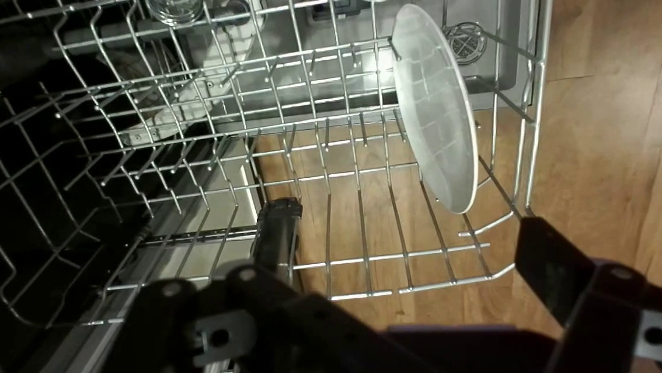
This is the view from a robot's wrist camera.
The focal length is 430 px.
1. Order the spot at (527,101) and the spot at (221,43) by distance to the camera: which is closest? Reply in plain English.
The spot at (527,101) is closer.
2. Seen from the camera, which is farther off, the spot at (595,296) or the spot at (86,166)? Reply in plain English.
Farther: the spot at (86,166)
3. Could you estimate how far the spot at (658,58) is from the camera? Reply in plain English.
About 102.2 cm from the camera.
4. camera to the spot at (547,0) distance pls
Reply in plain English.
About 31.6 cm.
